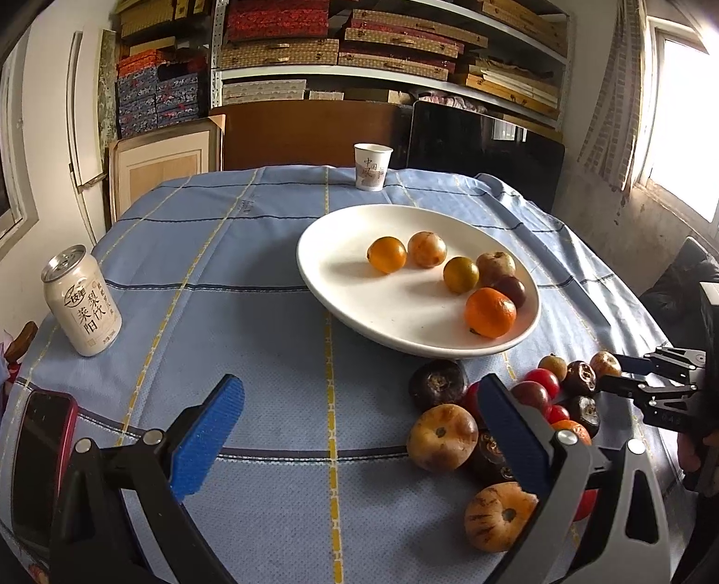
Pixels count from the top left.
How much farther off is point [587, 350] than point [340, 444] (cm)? I'd say 8.1 centimeters.
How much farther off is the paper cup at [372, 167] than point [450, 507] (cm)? I'd say 36.3 centimeters.
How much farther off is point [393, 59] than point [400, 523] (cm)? I'd say 87.0 centimeters.
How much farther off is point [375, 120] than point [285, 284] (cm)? I'd say 87.4 centimeters.
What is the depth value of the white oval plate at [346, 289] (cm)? About 27.6 centimeters from the camera.
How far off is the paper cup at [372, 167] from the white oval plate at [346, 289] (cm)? Close to 32.0 centimeters.
